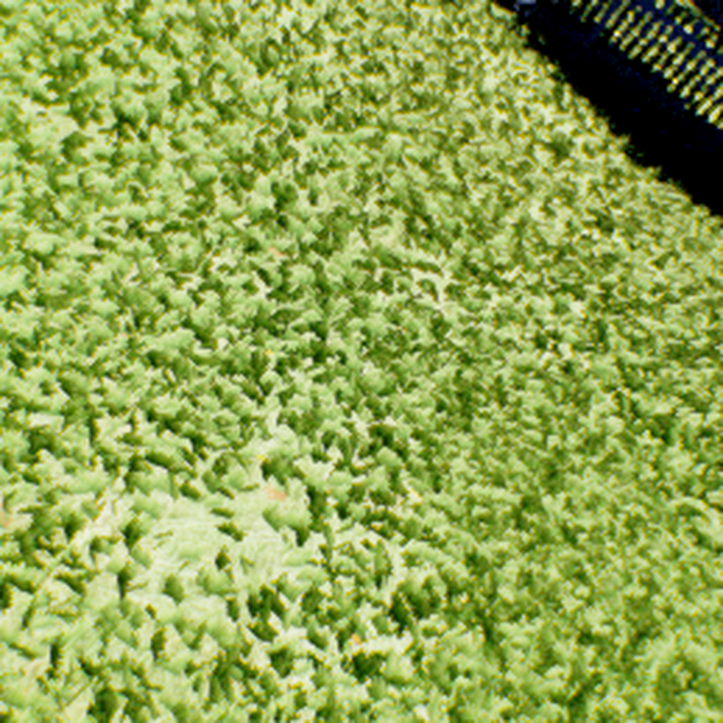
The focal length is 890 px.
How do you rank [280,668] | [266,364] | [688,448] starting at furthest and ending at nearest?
[688,448] → [266,364] → [280,668]

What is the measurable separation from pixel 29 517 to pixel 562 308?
4394 mm

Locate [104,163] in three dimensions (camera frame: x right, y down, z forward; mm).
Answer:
(-1316, -1011, 4462)

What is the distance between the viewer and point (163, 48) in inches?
224

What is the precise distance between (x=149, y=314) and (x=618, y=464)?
2774 millimetres

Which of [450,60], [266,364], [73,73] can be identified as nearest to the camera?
[266,364]

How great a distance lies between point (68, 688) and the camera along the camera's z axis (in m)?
2.45

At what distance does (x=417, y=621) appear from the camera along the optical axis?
342cm

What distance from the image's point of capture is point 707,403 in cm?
658

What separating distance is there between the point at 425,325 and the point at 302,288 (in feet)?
2.70

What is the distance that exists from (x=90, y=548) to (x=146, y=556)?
0.18 m

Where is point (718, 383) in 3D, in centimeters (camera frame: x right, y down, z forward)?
(264, 16, 681)

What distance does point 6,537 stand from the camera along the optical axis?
2718 mm

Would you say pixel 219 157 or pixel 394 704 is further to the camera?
pixel 219 157

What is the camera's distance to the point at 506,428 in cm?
479

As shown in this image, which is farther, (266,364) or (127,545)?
(266,364)

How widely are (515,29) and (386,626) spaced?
35.2 ft

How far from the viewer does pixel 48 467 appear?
2.95 metres

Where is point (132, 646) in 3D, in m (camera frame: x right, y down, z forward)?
(-0.70, 0.86, 2.70)

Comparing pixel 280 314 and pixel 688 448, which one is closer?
pixel 280 314

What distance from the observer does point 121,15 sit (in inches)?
224

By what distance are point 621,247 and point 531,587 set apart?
4.63 metres

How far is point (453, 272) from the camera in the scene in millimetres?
5783
